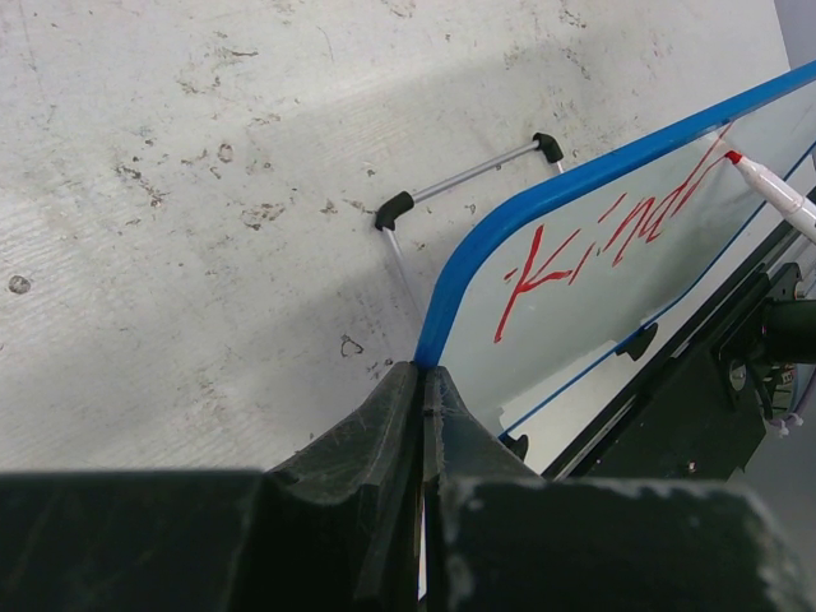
Quick one, camera's view: which side of the marker at 803,216 is farther from the gripper, right or left?
Answer: right
A sideways reach starts at the red word at 649,213 and ends at the marker at 803,216. Which image direction is that, left or right?
Answer: right
